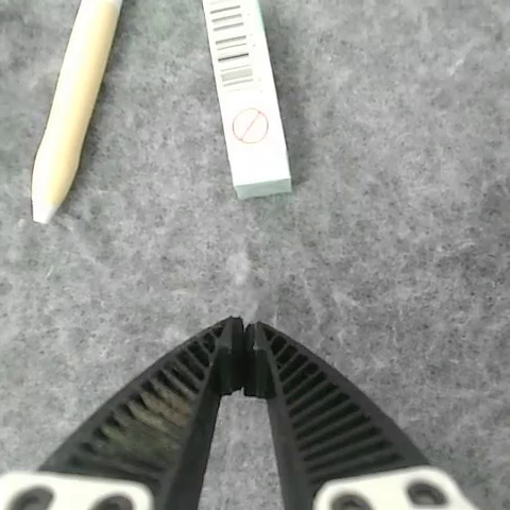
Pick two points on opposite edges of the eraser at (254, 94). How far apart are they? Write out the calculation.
Actual span: about 1.6 cm
Edge pixels: (219, 100), (275, 91)
Span in the image = sqrt((275 - 219)^2 + (100 - 91)^2) = 57 px
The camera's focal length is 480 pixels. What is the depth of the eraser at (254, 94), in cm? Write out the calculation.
Distance from the camera = focal length * actual span / span in the image = 480 * 1.6 / 57 = 13.5 cm
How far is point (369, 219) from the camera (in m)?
0.141
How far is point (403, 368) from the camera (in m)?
0.135
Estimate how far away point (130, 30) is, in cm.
15.2
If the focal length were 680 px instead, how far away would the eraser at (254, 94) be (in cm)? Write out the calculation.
Distance from the camera = focal length * actual span / span in the image = 680 * 1.6 / 57 = 19.1 cm
